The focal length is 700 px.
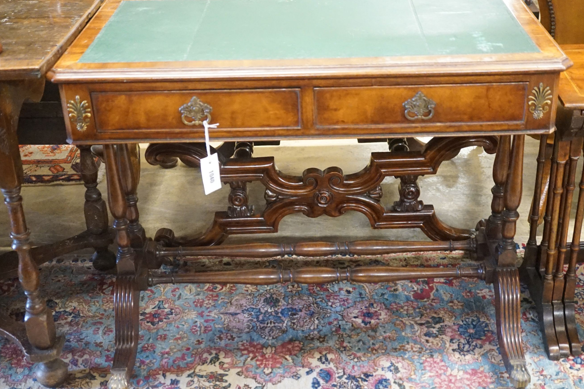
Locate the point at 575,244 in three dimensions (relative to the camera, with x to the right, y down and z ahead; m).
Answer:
(0.93, 0.16, 2.29)

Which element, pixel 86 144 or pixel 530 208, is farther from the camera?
pixel 530 208

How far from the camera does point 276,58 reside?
1.80 meters

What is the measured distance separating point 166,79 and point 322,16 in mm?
588

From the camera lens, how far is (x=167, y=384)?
2.21m

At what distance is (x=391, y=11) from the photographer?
2116 millimetres

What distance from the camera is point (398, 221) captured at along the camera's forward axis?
2.59 metres

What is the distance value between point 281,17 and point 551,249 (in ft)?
3.77

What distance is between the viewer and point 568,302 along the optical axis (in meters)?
2.35

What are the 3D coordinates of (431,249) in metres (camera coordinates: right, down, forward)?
(0.50, 0.20, 2.48)

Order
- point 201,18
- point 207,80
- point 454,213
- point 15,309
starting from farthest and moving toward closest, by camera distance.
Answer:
point 454,213, point 15,309, point 201,18, point 207,80

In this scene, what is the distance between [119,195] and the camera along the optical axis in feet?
7.11

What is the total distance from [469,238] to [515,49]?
96 centimetres

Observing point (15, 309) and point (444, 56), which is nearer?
point (444, 56)

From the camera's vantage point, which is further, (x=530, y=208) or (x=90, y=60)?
(x=530, y=208)

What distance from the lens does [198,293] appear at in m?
2.63

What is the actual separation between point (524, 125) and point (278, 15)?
0.81 m

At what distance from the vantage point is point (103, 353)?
92.4 inches

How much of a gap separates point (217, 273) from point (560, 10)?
1853mm

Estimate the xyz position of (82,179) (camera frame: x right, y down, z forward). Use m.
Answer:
(-0.94, -0.07, 3.11)

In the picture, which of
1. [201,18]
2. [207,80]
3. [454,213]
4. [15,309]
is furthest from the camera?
[454,213]

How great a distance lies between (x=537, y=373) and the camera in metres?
2.20

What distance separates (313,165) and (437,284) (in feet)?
3.36
